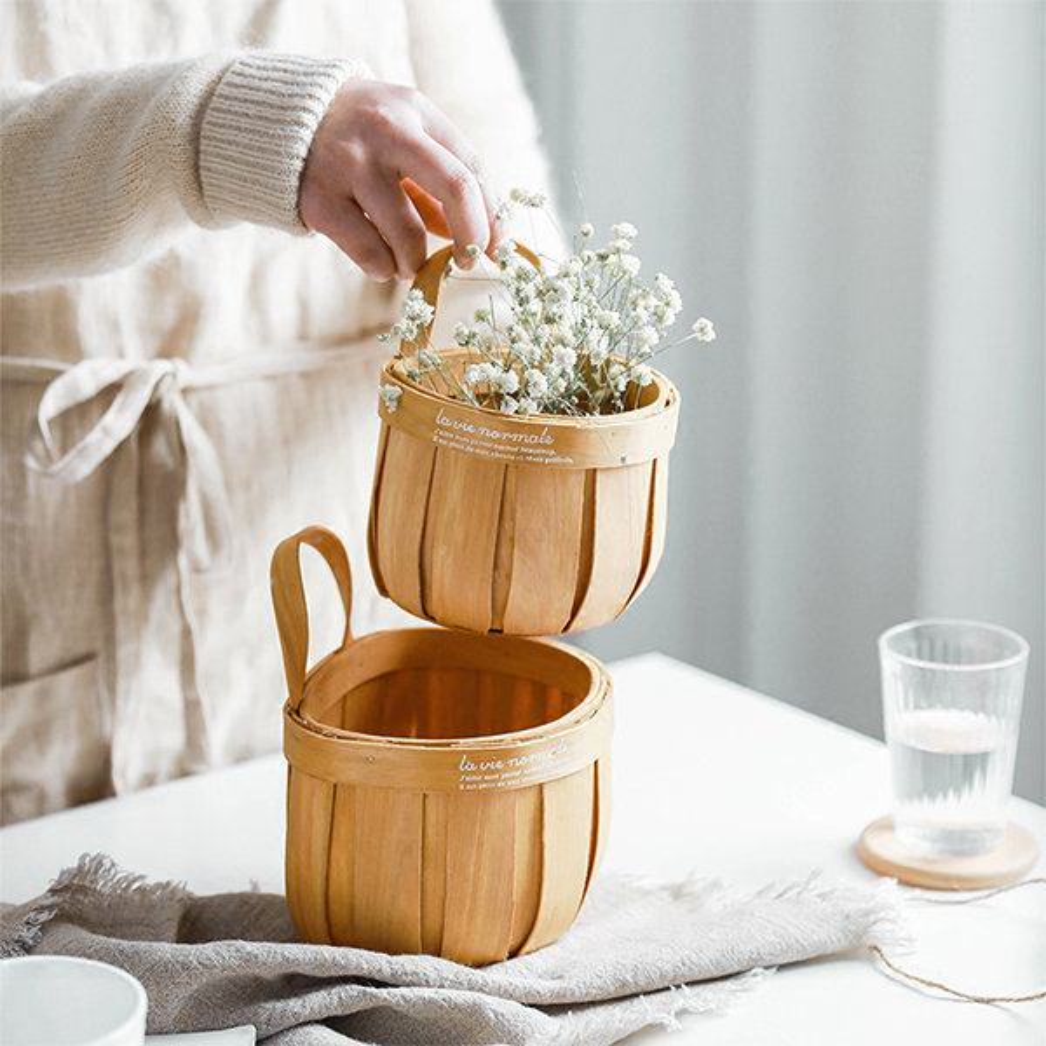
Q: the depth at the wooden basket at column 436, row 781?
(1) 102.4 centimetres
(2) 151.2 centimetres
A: 1
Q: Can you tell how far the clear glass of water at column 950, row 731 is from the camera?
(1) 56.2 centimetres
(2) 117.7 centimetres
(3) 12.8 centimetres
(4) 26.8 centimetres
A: 2
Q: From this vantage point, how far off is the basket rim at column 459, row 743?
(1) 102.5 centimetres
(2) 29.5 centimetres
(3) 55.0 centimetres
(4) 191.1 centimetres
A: 1
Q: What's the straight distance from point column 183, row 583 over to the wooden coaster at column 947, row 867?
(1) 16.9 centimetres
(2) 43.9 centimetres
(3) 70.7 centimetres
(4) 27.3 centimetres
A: 2
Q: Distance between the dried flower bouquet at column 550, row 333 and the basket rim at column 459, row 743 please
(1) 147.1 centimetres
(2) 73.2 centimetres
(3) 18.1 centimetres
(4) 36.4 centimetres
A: 3
